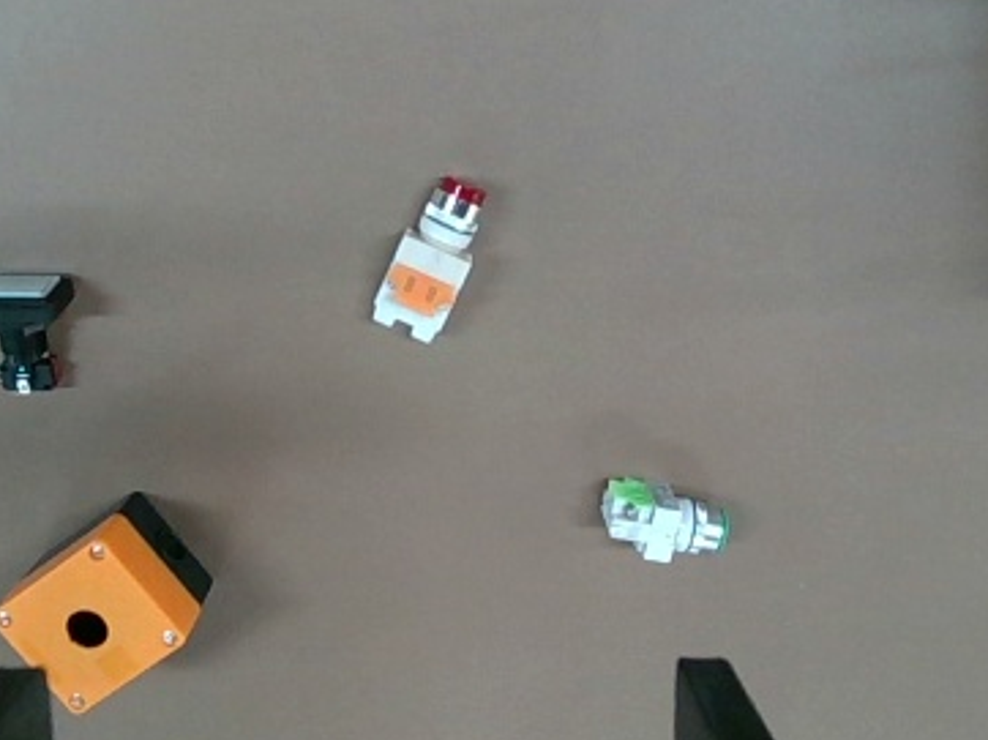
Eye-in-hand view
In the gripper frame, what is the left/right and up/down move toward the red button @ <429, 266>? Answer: 0.6 centimetres to the right, 4.1 centimetres up
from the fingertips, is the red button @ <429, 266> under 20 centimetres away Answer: no
